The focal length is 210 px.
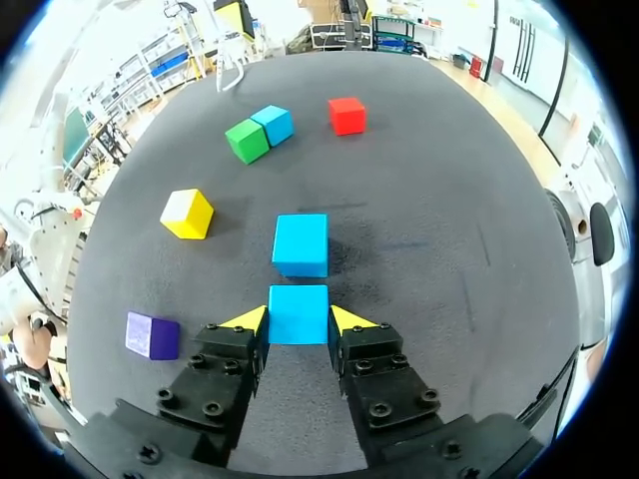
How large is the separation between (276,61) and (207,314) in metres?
0.529

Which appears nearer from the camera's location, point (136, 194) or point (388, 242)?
point (388, 242)

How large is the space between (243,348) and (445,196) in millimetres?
184

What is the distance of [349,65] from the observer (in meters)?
0.316

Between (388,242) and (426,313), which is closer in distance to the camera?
(426,313)

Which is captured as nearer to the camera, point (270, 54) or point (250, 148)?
point (250, 148)

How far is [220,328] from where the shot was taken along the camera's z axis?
0.237 feet

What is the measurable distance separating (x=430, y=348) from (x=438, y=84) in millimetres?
425

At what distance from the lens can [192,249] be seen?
15.9 centimetres

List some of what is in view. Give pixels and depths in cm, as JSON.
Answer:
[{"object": "blue cube", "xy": [298, 314], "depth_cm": 9.7}]

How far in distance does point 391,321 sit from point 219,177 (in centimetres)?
19.7

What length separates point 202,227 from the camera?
0.158 metres

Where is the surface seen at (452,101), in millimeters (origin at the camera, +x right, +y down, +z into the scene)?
(241, -214, 232)

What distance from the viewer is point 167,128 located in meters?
0.291

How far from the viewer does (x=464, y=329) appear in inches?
4.01

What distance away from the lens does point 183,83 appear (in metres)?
2.943

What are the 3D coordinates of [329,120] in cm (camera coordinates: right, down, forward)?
(2.8, -12.9, 21.8)

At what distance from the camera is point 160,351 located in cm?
10.0
